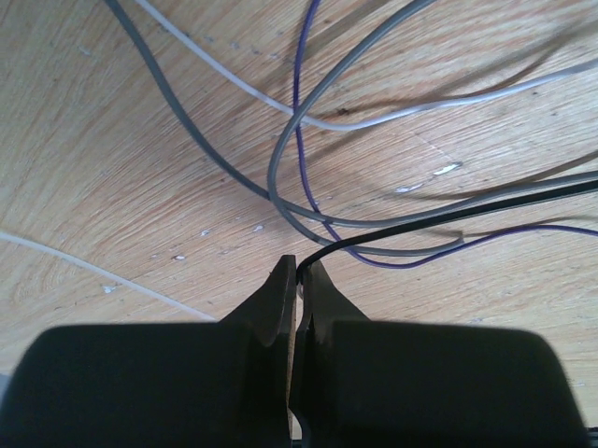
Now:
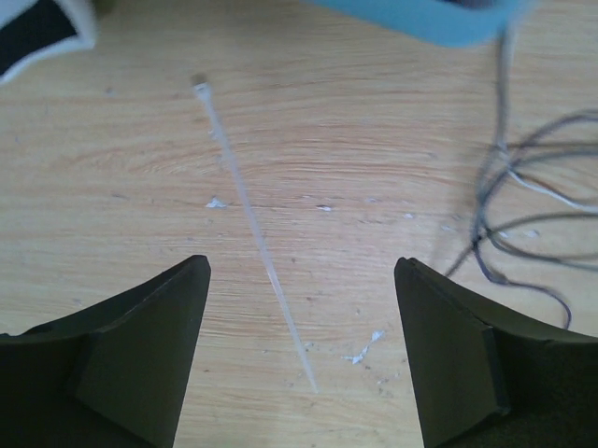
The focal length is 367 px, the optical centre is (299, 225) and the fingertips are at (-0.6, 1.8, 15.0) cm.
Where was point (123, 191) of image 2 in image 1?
[57, 304]
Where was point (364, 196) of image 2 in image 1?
[196, 232]
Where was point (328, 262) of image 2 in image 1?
[238, 294]
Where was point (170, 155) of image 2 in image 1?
[43, 272]
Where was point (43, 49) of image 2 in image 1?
out of view
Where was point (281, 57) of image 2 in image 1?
out of view
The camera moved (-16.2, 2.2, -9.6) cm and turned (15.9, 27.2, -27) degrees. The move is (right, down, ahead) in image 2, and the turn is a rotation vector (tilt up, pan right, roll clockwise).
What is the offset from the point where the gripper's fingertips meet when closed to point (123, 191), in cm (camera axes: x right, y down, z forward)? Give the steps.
Same point in image 1: (57, 304)
Lens distortion: small
Corrected for the turn = (57, 304) rotated by (-15.9, -27.2, 27) degrees = (-455, 229)
Parallax in x = -455 - 123 = -578 px
Pixels from centre = -455 - 299 = -754 px
Depth = (focal length * move right - pixels from centre * move ahead) / parallax = (367 * (-16.2) - (-754) * (-9.6)) / (-578) = (-5945.4 - 7238.4) / (-578) = -13183.8 / (-578) = 22.8 cm
Right of the camera = (x - centre x) * depth / focal length = (123 - 299) * 22.8 / 367 = -10.9 cm
Down from the camera = (y - centre y) * depth / focal length = (191 - 225) * 22.8 / 367 = -2.1 cm
Offset = (right, down, depth) - fingertips = (-10.9, -2.1, 22.8) - (-0.6, 1.8, 15.0) = (-10.3, -3.9, 7.8) cm
If I closed now, would that point be between the fingertips? no
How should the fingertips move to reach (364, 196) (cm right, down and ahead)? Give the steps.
Same point in image 1: (196, 232)
Lens distortion: small
Corrected for the turn = (196, 232) rotated by (-15.9, -27.2, 27) degrees = (-58, 237)
Parallax in x = -58 - 364 = -422 px
Pixels from centre = -58 - 299 = -357 px
Depth = (focal length * move right - pixels from centre * move ahead) / parallax = (367 * (-16.2) - (-357) * (-9.6)) / (-422) = (-5945.4 - 3427.2) / (-422) = -9372.6 / (-422) = 22.2 cm
Right of the camera = (x - centre x) * depth / focal length = (364 - 299) * 22.2 / 367 = 3.9 cm
Down from the camera = (y - centre y) * depth / focal length = (196 - 225) * 22.2 / 367 = -1.8 cm
Offset = (right, down, depth) - fingertips = (3.9, -1.8, 22.2) - (-0.6, 1.8, 15.0) = (4.5, -3.6, 7.2) cm
If I closed now, would that point be between the fingertips? no
